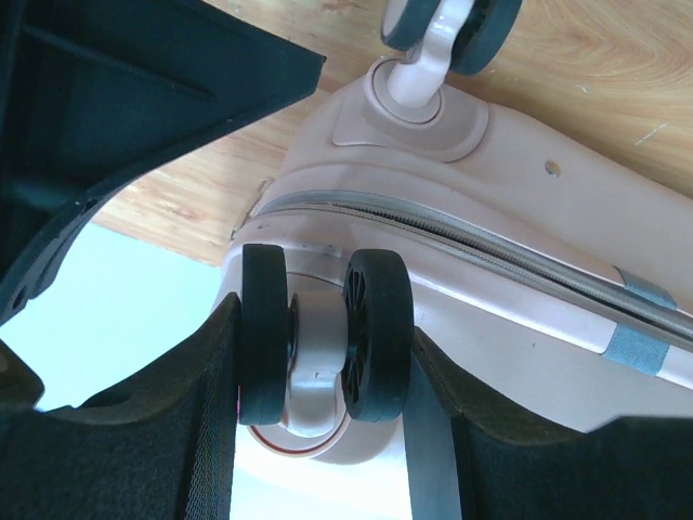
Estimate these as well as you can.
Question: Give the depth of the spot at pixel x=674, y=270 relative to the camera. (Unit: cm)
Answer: The spot at pixel x=674, y=270 sits about 27.4 centimetres away.

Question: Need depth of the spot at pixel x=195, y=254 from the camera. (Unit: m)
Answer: The depth is 0.694 metres.

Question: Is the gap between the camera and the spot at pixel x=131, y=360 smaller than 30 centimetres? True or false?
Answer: false

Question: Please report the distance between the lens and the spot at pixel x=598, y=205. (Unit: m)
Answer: Around 0.267 metres.

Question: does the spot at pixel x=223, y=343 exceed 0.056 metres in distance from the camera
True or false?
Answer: true

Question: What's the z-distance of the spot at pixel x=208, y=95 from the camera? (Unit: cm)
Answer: It's about 13.5 centimetres away.

